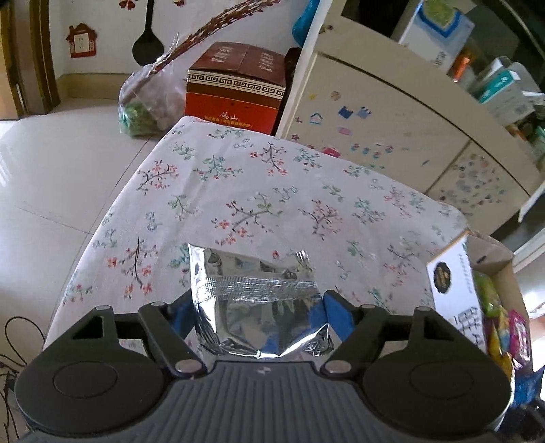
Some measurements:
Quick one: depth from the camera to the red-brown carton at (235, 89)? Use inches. 18.2 inches.
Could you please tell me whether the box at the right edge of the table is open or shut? The box at the right edge is open at the top.
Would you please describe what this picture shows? A black gripper is at a shiny silver packet on a table with a floral cloth, with a reddish-brown carton at the far end and an open box of colourful items on the right.
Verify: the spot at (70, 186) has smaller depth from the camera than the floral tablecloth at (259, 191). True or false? False.
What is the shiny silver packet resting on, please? The floral tablecloth
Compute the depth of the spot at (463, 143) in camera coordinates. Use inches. 11.1 inches.
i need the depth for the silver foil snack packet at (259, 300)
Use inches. 5.1 inches.
